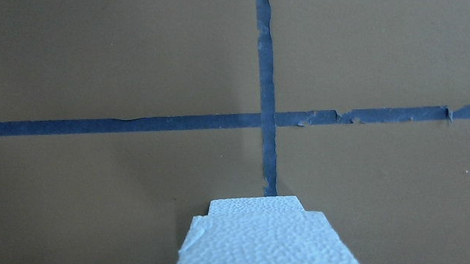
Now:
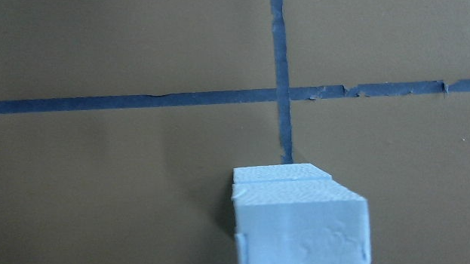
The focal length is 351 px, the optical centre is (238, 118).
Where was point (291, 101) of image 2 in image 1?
[277, 127]
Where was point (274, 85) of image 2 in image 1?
[259, 109]
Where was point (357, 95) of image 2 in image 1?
[351, 121]
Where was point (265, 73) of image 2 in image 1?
[249, 96]
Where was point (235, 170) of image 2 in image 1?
[212, 202]
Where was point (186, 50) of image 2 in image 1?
[160, 68]
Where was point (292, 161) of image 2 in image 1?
[276, 193]
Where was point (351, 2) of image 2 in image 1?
[347, 16]
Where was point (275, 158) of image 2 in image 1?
[257, 190]
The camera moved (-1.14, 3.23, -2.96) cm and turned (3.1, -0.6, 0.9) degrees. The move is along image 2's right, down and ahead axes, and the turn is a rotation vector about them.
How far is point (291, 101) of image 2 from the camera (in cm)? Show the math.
Match in image 1: (277, 127)
Lens distortion: small
With the camera's turn undone = (277, 127) rotated by (-3.1, 0.6, -0.9) degrees = (281, 145)
Shift in y = 145 - 101 = 44 px
Pixels from centre = 145 - 118 = 27 px
Depth = (focal length · move down - pixels from centre · move ahead) / shift = (351 · 3.23 - 27 · (-2.96)) / 44 = (1133.73 - (-79.92)) / 44 = 1213.65 / 44 = 27.6 cm
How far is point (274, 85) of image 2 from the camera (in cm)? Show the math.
Match in image 1: (259, 109)
Lens distortion: small
With the camera's turn undone = (259, 109) rotated by (-3.1, 0.6, -0.9) degrees = (263, 128)
Shift in y = 128 - 85 = 43 px
Pixels from centre = 128 - 118 = 10 px
Depth = (focal length · move down - pixels from centre · move ahead) / shift = (351 · 3.23 - 10 · (-2.96)) / 43 = (1133.73 - (-29.6)) / 43 = 1163.33 / 43 = 27.1 cm
